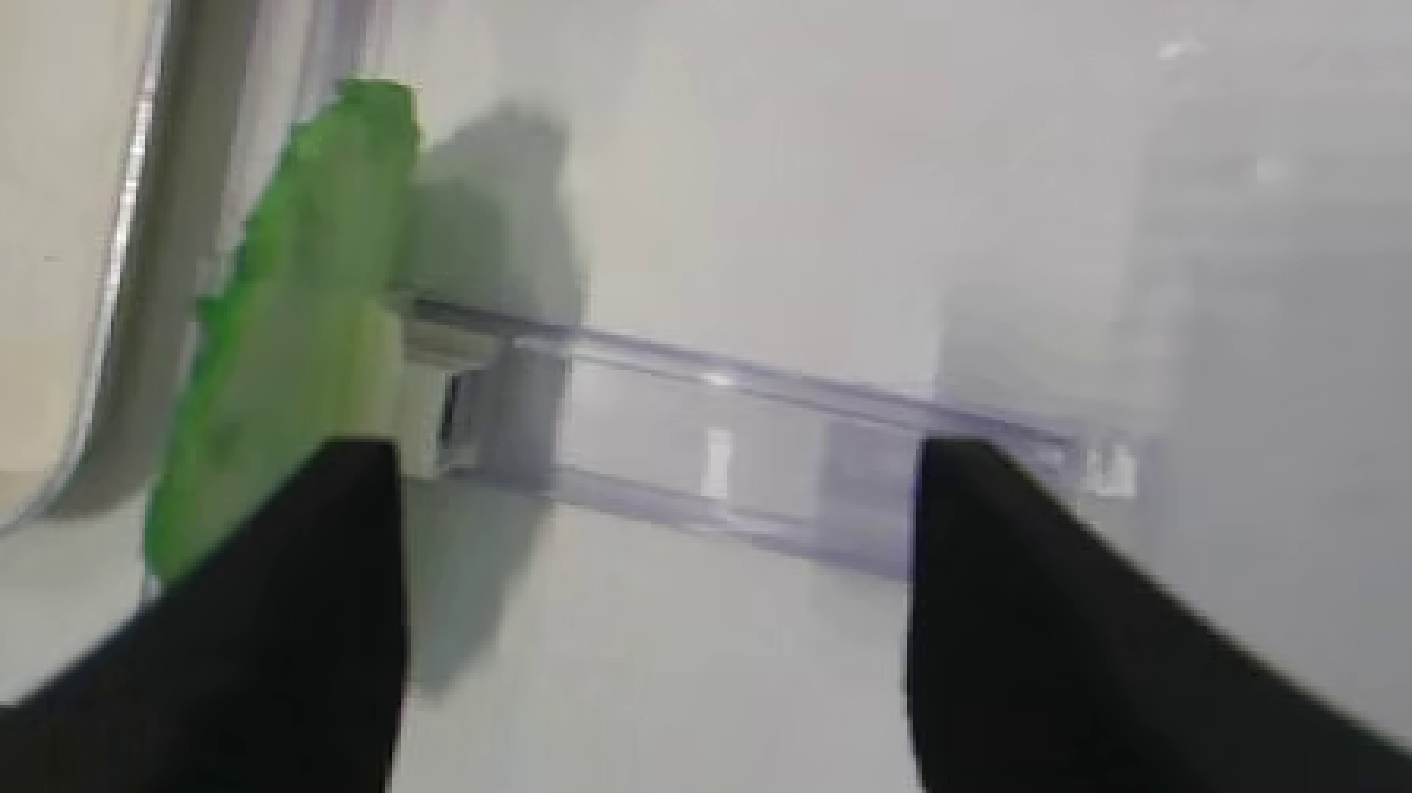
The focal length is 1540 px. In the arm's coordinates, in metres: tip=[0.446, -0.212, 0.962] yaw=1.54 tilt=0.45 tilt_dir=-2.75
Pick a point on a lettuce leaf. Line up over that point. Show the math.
Lettuce leaf: at (304, 336)
Spot straight below the gripper: (829, 380)
Error right in the picture ≈ -0.074 m
Error up in the picture ≈ 0.011 m
Picture right, in the arm's axes = (cos(yaw), sin(yaw)) = (cos(1.54), sin(1.54)) = (0.031, 1.000)
Picture up, in the arm's axes = (-sin(yaw), cos(yaw)) = (-1.000, 0.031)
Move = error right × picture right + error up × picture up = -0.074 × (0.031, 1.000) + 0.011 × (-1.000, 0.031) = (-0.013, -0.074) m
New position = tip + move = (0.446, -0.212) + (-0.013, -0.074) = (0.433, -0.286) m
Distance to move = √((-0.013)² + (-0.074)²) = 0.075 m
Lined up before moving (within 0.02 m)? 0.075 ≥ 0.02, so no
